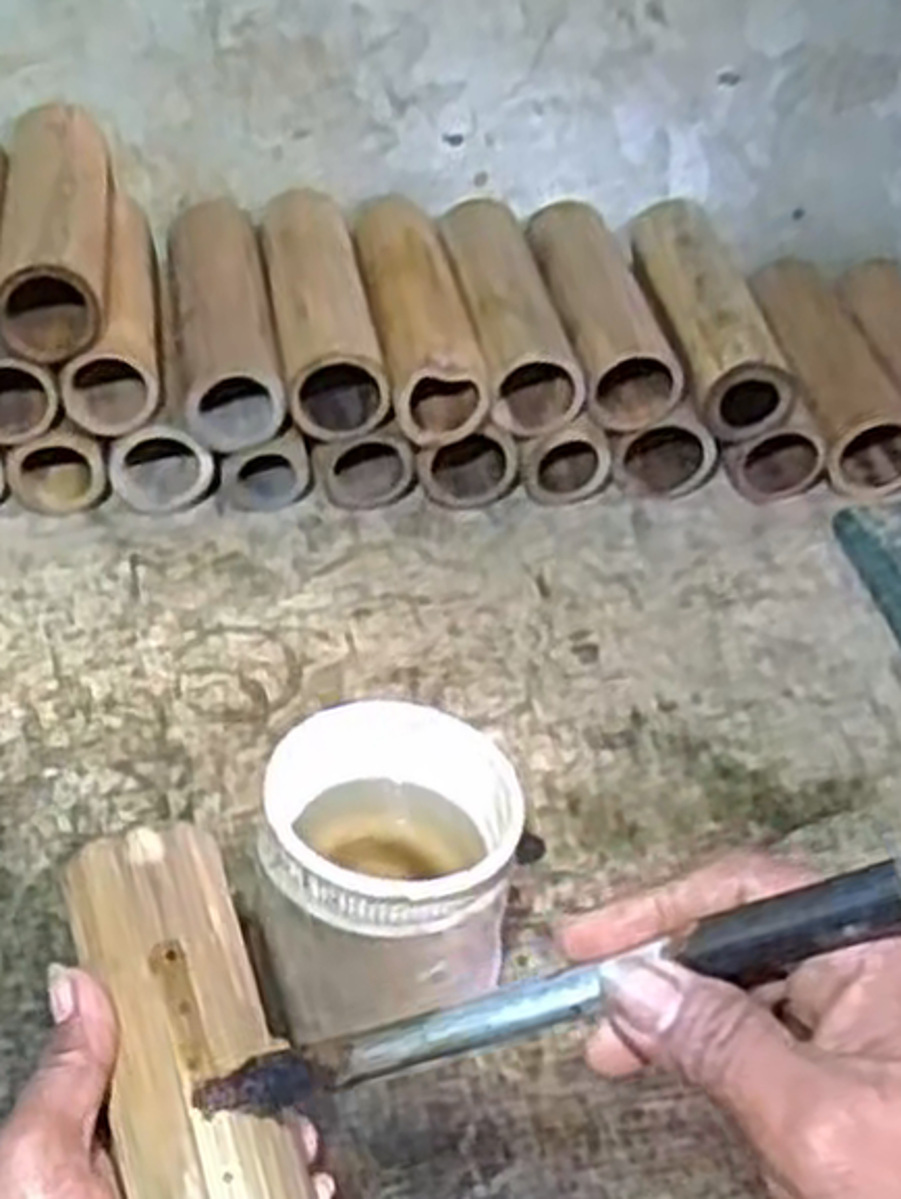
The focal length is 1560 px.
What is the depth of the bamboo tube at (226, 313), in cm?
89.7
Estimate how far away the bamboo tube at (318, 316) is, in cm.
89.1
